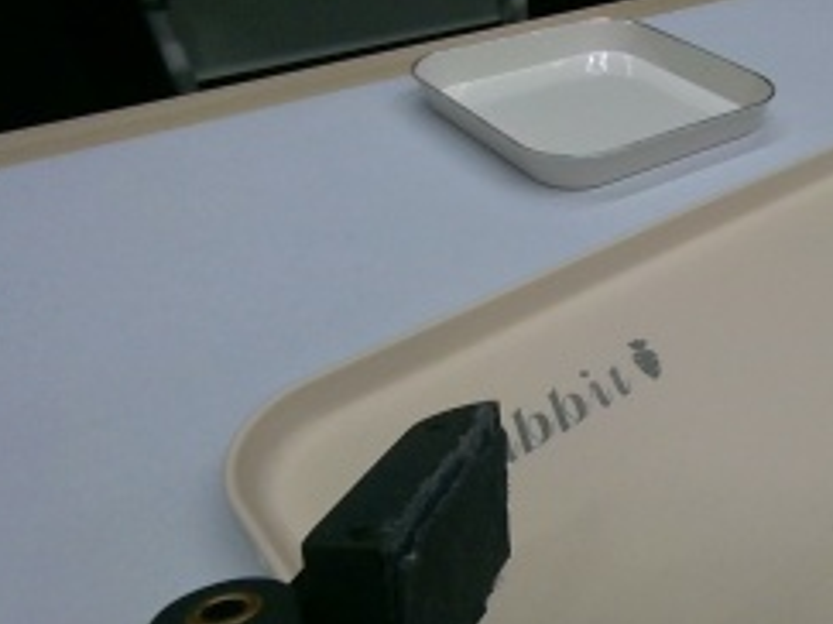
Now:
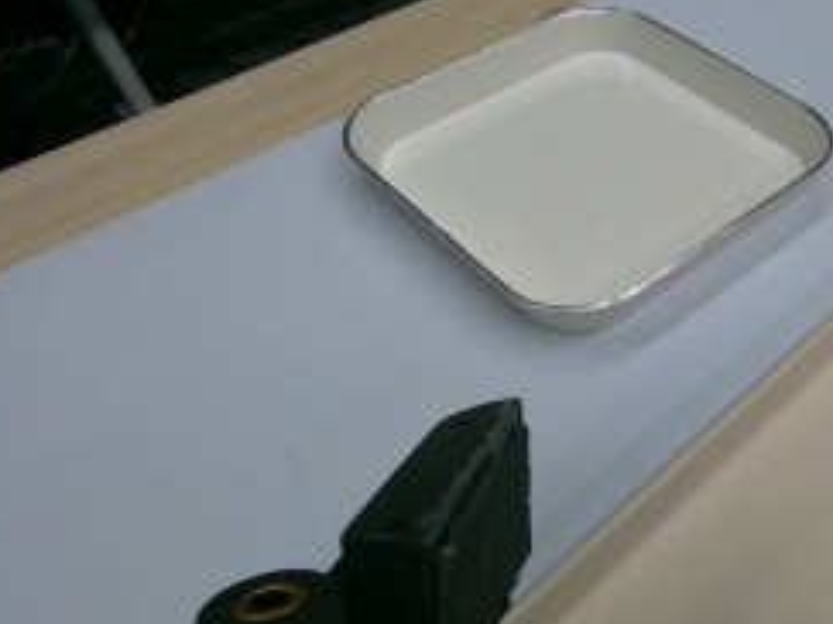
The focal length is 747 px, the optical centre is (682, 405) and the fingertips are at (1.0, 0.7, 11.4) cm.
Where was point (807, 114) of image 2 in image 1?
[758, 79]
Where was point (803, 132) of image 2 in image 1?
[753, 89]
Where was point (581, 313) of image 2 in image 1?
[571, 167]
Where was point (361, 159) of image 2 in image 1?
[427, 82]
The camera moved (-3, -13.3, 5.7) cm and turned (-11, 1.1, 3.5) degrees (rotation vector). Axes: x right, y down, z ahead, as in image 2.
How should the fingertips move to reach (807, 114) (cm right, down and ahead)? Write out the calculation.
Same point in image 1: (758, 79)
Lens distortion: small
Corrected for the turn = (758, 79) rotated by (11, -1.1, -3.5) degrees = (724, -113)
Shift in y = -113 - 114 = -227 px
Pixels from centre = -113 - 405 = -518 px
Depth = (focal length · move down - pixels from centre · move ahead) / shift = (747 · (-13.3) - (-518) · 5.7) / (-227) = (-9935.1 - (-2952.6)) / (-227) = -6982.5 / (-227) = 30.8 cm
Right of the camera = (x - centre x) · depth / focal length = (807 - 682) · 30.8 / 747 = 5.2 cm
Down from the camera = (y - centre y) · depth / focal length = (114 - 405) · 30.8 / 747 = -12.0 cm
From the fingertips = (right, down, depth) - fingertips = (5.2, -12.0, 30.8) - (1.0, 0.7, 11.4) = (4.2, -12.7, 19.4) cm
If I closed now, would that point be between the fingertips? no
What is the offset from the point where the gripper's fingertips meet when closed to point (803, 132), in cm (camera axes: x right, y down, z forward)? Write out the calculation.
Same point in image 1: (753, 89)
Lens distortion: small
Corrected for the turn = (753, 89) rotated by (11, -1.1, -3.5) degrees = (719, -101)
Shift in y = -101 - 132 = -233 px
Pixels from centre = -101 - 405 = -506 px
Depth = (focal length · move down - pixels from centre · move ahead) / shift = (747 · (-13.3) - (-506) · 5.7) / (-233) = (-9935.1 - (-2884.2)) / (-233) = -7050.9 / (-233) = 30.3 cm
Right of the camera = (x - centre x) · depth / focal length = (803 - 682) · 30.3 / 747 = 4.9 cm
Down from the camera = (y - centre y) · depth / focal length = (132 - 405) · 30.3 / 747 = -11.1 cm
From the fingertips = (right, down, depth) - fingertips = (4.9, -11.1, 30.3) - (1.0, 0.7, 11.4) = (3.9, -11.8, 18.9) cm
If I closed now, would that point be between the fingertips? no
